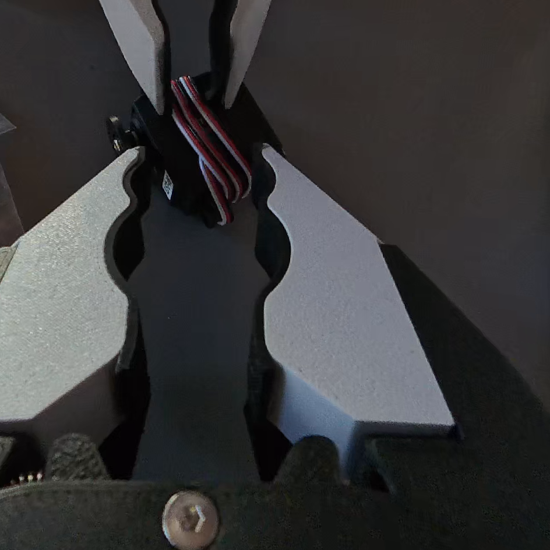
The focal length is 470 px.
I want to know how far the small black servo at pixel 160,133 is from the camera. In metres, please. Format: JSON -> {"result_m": 0.14}
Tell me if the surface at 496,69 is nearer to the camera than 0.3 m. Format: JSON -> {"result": true}
